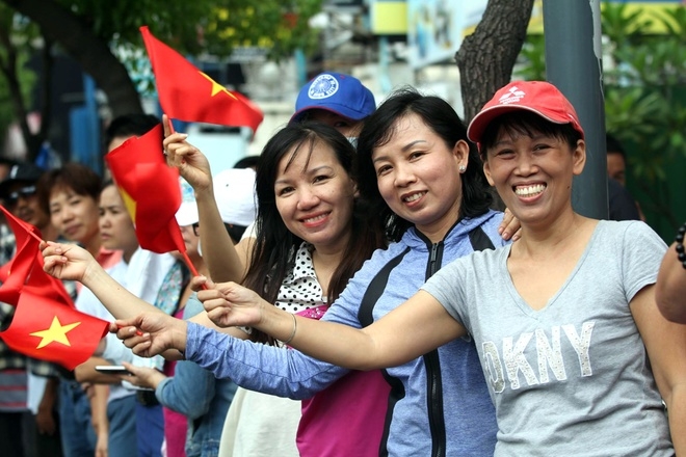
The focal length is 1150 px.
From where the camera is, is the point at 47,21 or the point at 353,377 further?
the point at 47,21

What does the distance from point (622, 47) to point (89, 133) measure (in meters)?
16.9

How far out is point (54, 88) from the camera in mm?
30203

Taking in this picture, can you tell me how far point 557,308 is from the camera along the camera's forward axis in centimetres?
282

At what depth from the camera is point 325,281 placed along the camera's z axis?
386cm

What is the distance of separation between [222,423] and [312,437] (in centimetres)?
108

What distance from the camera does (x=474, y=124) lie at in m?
3.03

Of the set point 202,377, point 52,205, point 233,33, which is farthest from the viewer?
point 233,33

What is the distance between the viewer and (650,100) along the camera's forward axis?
8.15m

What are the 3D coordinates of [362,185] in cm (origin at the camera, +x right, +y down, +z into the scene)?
(6, -14, 372)

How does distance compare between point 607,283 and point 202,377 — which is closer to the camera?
point 607,283

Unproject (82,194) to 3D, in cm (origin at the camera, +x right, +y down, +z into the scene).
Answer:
(-162, -21, 714)

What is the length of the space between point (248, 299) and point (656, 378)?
107 cm

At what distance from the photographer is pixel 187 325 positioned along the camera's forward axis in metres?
3.19

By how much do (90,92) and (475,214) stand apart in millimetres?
17972

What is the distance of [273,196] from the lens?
155 inches

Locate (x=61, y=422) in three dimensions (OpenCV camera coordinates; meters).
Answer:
(-1.73, 1.19, 7.09)

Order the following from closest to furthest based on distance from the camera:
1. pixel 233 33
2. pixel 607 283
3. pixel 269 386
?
pixel 607 283 < pixel 269 386 < pixel 233 33

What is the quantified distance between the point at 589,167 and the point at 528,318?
978 millimetres

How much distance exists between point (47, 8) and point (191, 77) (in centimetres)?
468

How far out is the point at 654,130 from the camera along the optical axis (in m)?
8.23

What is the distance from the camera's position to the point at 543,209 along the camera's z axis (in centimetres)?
295

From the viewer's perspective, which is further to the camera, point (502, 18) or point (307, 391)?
point (502, 18)
